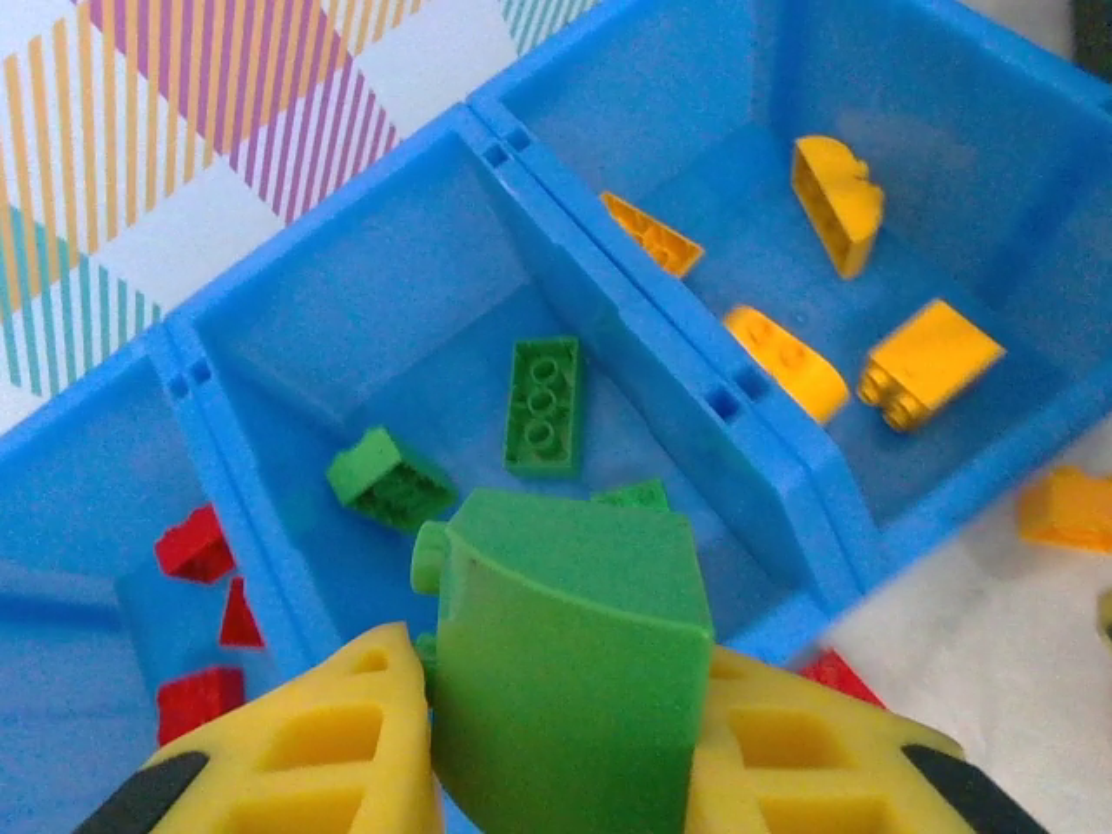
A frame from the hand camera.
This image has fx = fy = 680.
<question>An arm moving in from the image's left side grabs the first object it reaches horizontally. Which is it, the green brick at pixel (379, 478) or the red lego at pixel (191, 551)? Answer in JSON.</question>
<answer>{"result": "the red lego"}</answer>
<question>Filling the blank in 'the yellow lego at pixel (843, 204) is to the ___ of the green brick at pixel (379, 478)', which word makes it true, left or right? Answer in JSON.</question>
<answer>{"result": "right"}</answer>
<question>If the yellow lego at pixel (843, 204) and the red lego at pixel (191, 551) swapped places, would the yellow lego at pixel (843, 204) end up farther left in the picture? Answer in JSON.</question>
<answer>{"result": "yes"}</answer>
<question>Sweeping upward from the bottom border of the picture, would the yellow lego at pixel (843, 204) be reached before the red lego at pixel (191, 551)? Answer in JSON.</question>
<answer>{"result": "no"}</answer>
